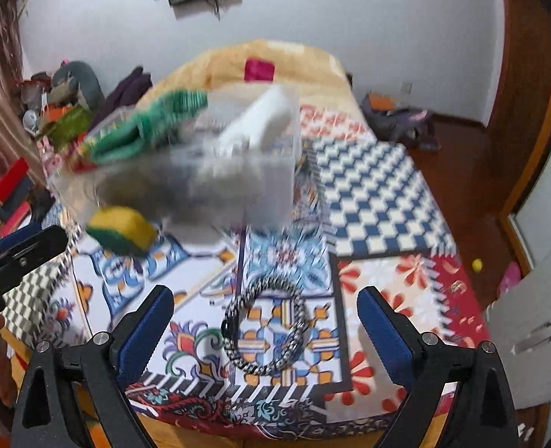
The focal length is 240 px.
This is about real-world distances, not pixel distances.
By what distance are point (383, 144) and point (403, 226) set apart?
14.0cm

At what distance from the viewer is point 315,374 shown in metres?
0.121

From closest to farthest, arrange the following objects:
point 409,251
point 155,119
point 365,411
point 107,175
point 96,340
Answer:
point 96,340
point 365,411
point 155,119
point 107,175
point 409,251

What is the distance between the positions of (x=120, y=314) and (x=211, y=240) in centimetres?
10.0

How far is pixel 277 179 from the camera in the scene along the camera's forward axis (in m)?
0.154

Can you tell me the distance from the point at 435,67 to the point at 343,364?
183.9cm

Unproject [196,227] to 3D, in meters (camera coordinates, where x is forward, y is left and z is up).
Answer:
(0.201, 0.070, -0.003)

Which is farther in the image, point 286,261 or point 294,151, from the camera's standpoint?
point 286,261

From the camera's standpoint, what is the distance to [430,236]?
183 millimetres

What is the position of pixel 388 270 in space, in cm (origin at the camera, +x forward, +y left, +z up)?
(16.6, -8.8, -3.6)

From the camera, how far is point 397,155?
0.261 m

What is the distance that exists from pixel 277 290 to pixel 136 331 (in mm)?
107

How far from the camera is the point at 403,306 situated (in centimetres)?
14.6

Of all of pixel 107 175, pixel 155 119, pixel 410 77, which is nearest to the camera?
pixel 155 119

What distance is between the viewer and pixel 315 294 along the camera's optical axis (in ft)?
0.522

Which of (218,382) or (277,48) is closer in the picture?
(218,382)

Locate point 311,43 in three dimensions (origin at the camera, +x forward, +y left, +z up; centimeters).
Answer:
(110.0, -22.9, 108.2)

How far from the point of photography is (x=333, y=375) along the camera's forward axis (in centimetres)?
12.0

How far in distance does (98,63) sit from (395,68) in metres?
2.058

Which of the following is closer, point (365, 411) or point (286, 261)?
point (365, 411)

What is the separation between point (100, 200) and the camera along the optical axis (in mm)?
180

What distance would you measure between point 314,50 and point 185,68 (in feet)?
1.391

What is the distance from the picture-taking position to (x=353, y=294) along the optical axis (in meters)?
0.157
